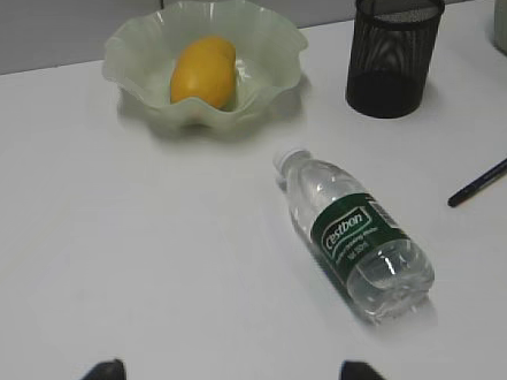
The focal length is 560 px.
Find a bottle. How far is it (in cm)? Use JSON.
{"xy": [384, 271], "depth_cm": 39.4}
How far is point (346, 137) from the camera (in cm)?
56.4
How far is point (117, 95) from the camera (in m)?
0.636
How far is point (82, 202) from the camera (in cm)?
52.2
